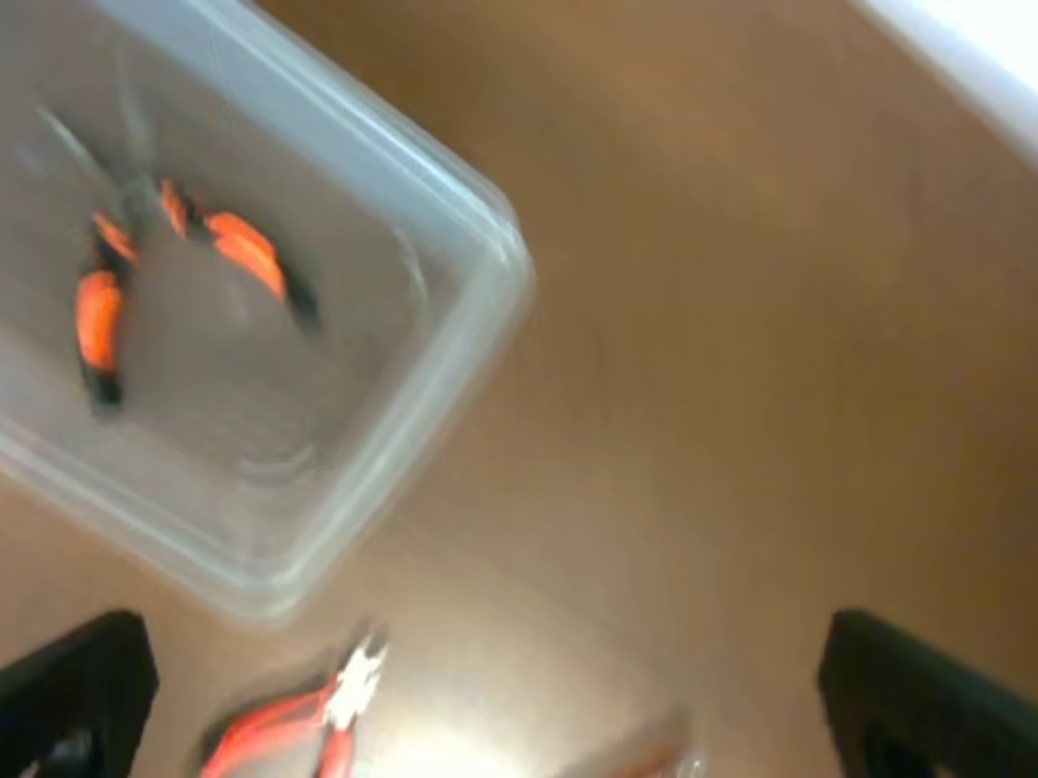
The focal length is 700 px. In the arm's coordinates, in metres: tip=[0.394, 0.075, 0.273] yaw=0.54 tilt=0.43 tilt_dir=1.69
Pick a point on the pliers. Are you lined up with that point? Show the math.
Pliers: at (280, 722)
Going straight down, the gripper lands at: (384, 431)
Error right in the image ≈ -0.055 m
Error up in the image ≈ -0.155 m
Image right, in the arm's axes = (cos(yaw), sin(yaw)) = (cos(0.54), sin(0.54)) = (0.858, 0.514)
Image up, in the arm's axes = (-sin(yaw), cos(yaw)) = (-0.514, 0.858)
Move = error right × image right + error up × image up = -0.055 × (0.858, 0.514) + (-0.155) × (-0.514, 0.858) = (0.032, -0.161) m
Goal = tip + move = (0.394, 0.075) + (0.032, -0.161) = (0.426, -0.086) m
Distance to move = √(0.032² + (-0.161)²) = 0.164 m
Lined up (within 0.02 m)? 0.164 ≥ 0.02, so no
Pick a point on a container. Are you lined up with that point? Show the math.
Container: at (251, 457)
Going straight down, the gripper lands at: (384, 431)
Error right in the image ≈ -0.068 m
Error up in the image ≈ -0.013 m
Image right, in the arm's axes = (cos(yaw), sin(yaw)) = (cos(0.54), sin(0.54)) = (0.858, 0.514)
Image up, in the arm's axes = (-sin(yaw), cos(yaw)) = (-0.514, 0.858)
Move = error right × image right + error up × image up = -0.068 × (0.858, 0.514) + (-0.013) × (-0.514, 0.858) = (-0.052, -0.046) m
Goal = tip + move = (0.394, 0.075) + (-0.052, -0.046) = (0.342, 0.029) m
Distance to move = √((-0.052)² + (-0.046)²) = 0.069 m
Lined up (within 0.02 m)? 0.069 ≥ 0.02, so no
